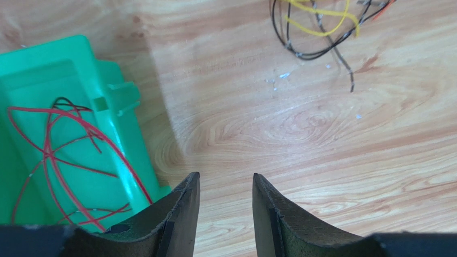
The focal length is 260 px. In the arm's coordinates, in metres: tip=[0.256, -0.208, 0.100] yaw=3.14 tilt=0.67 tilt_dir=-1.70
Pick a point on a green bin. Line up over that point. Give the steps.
Green bin: at (37, 61)
Going straight down, the gripper lands at: (217, 149)
Offset right in the picture ≈ -0.093 m
Offset up in the picture ≈ 0.065 m
Picture right, in the arm's axes = (cos(yaw), sin(yaw)) = (cos(3.14), sin(3.14)) = (-1.000, 0.002)
Picture up, in the arm's axes = (-sin(yaw), cos(yaw)) = (-0.002, -1.000)
Move = offset right · picture right + offset up · picture up = -0.093 · (-1.000, 0.002) + 0.065 · (-0.002, -1.000) = (0.093, -0.065) m
Target = tip + move = (0.256, -0.208) + (0.093, -0.065) = (0.349, -0.273) m
Distance to move = √(0.093² + (-0.065)²) = 0.113 m
Lined up before moving (within 0.02 m)? 0.113 ≥ 0.02, so no
